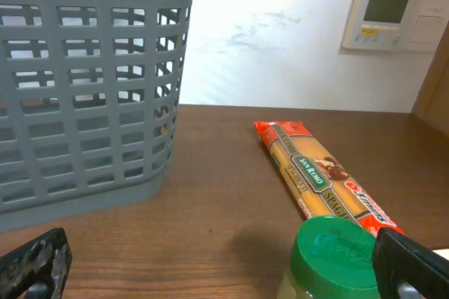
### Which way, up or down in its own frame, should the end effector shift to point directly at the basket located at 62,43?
up

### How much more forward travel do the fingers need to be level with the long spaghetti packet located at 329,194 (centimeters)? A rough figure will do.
22

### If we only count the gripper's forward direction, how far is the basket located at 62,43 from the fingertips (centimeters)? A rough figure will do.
16

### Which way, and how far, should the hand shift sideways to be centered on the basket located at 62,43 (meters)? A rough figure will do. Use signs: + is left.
0.12

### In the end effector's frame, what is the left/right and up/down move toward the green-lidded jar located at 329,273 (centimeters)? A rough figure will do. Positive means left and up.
-7, -9

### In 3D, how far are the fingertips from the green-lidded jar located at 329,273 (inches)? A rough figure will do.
5

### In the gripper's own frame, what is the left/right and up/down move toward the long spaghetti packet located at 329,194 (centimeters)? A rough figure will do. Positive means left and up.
-12, -14

